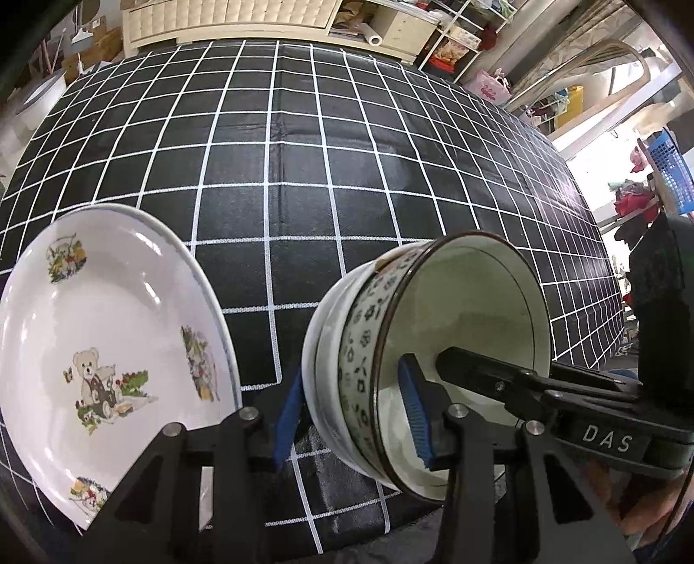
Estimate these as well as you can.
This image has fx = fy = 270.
What is the true 3D distance from pixel (x=450, y=85) to pixel (x=304, y=470) (centimetres)? Number only.
58.5
How far from the camera would you say pixel (x=326, y=118) is (centimetres)? Number only.
22.1
How far away from the viewer does pixel (x=248, y=103) sit (centimetres)? Number only.
19.7
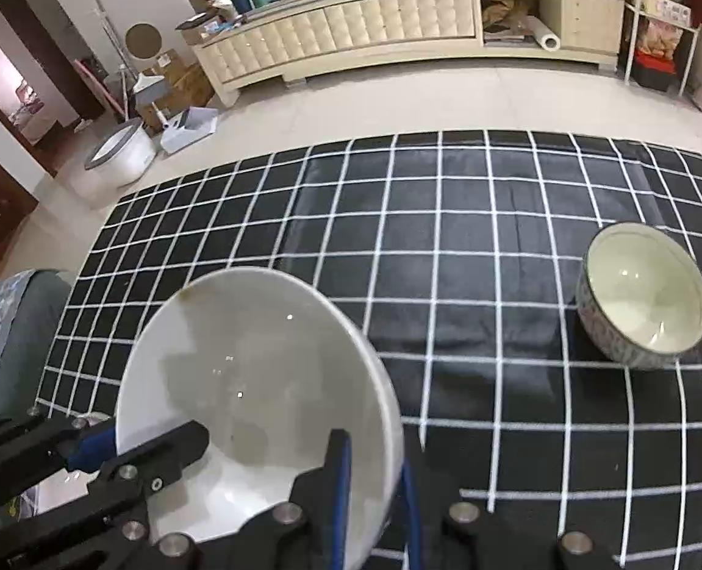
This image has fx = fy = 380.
What is the true 3D distance from pixel (x=641, y=398) to pixel (x=135, y=319) (centimetres)? Number only.
48.3
How far from the camera would you say pixel (x=614, y=79) is (centimetres)? Number only.
108.7
How far away from the viewer does pixel (x=224, y=527) sit (centimetres)? Number only.
12.3
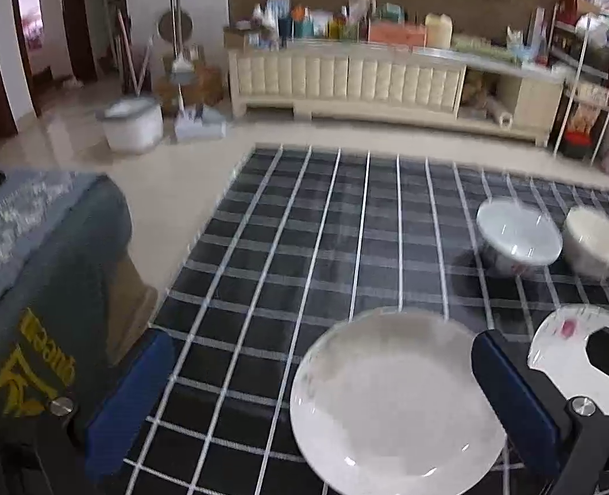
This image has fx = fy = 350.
What is the true 3D distance from pixel (x=320, y=116) to pixel (x=26, y=132) (centimetres)? Number only.
217.4
How far from the camera would you say pixel (x=563, y=18) is (centimetres)? Number only.
121.4
How far away from the viewer does pixel (x=26, y=132) sit (centimetres)? Number only.
190.5
